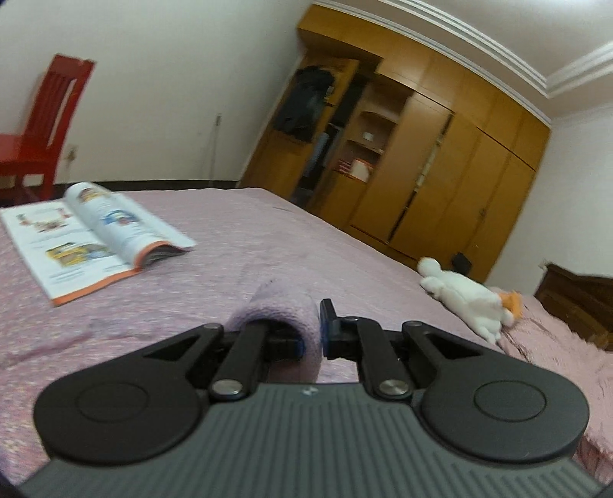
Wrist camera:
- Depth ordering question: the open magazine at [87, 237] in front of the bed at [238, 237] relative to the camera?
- Yes.
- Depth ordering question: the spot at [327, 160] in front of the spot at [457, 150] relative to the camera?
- No.
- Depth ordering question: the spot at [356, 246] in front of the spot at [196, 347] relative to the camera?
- No.
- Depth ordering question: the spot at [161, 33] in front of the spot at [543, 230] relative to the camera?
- Yes.
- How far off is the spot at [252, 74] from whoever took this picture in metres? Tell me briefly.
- 2.48m or so.
